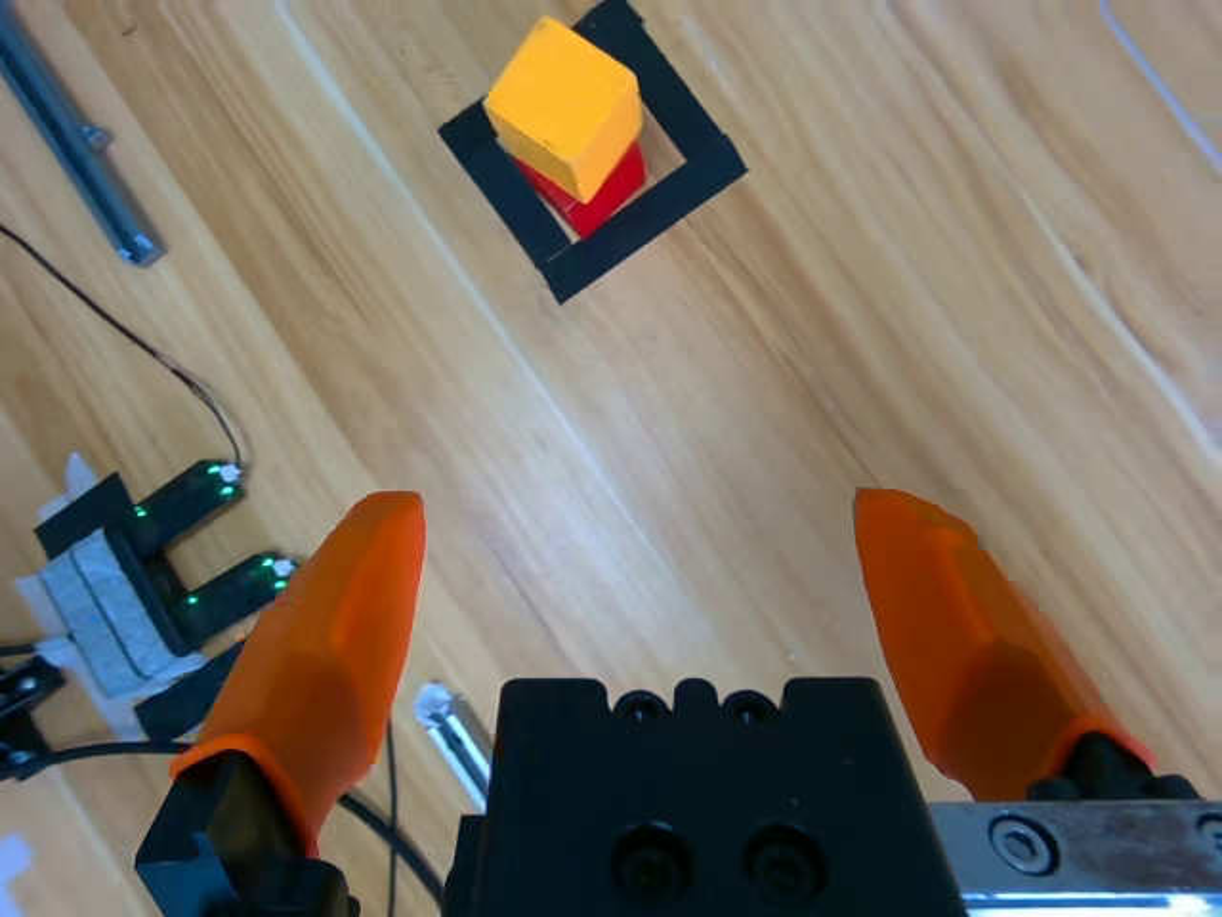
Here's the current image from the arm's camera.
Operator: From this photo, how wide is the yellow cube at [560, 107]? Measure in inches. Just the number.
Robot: 2.1
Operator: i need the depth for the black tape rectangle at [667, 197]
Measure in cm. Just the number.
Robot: 33.4
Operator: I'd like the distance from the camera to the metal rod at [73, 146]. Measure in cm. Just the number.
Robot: 35.3
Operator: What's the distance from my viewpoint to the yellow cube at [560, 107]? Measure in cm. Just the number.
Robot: 25.8
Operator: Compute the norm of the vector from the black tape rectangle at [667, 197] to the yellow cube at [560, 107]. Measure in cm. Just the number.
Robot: 8.7
